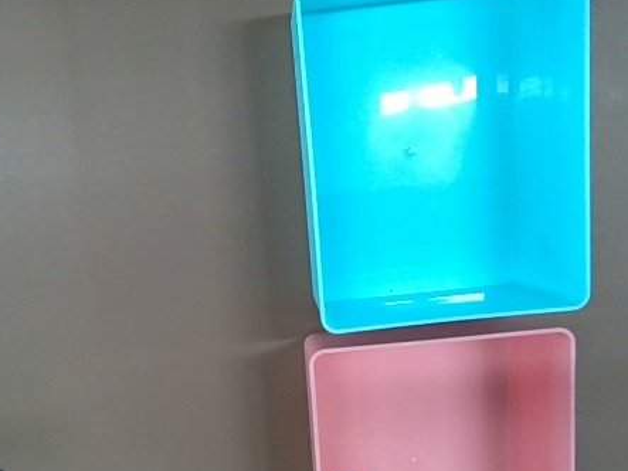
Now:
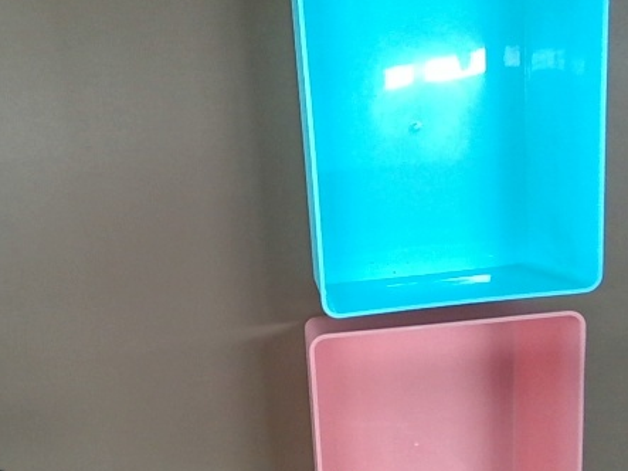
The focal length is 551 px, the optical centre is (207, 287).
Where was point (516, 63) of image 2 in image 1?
[505, 91]
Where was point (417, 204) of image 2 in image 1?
[412, 225]
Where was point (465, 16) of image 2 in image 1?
[457, 47]
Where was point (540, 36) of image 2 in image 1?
[528, 66]
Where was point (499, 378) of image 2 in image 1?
[494, 394]
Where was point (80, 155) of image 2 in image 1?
[88, 175]
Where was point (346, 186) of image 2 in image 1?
[344, 207]
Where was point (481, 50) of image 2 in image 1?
[472, 77]
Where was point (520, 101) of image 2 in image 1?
[510, 127]
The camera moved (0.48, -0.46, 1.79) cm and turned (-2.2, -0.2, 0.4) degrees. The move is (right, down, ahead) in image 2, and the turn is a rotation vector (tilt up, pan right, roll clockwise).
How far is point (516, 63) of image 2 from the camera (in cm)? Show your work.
Same point in image 1: (505, 91)
Lens distortion: small
Corrected for the turn = (505, 91) rotated by (2.2, 0.2, -0.4) degrees = (510, 64)
Disparity in x = 510 - 516 = -6 px, too small to triangulate
Depth by eye ≈ 52.7 cm
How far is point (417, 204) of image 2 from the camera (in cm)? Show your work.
Same point in image 1: (412, 225)
Lens distortion: small
Corrected for the turn = (412, 225) rotated by (2.2, 0.2, -0.4) degrees = (415, 202)
Disparity in x = 415 - 417 = -2 px, too small to triangulate
Depth by eye ≈ 55.5 cm
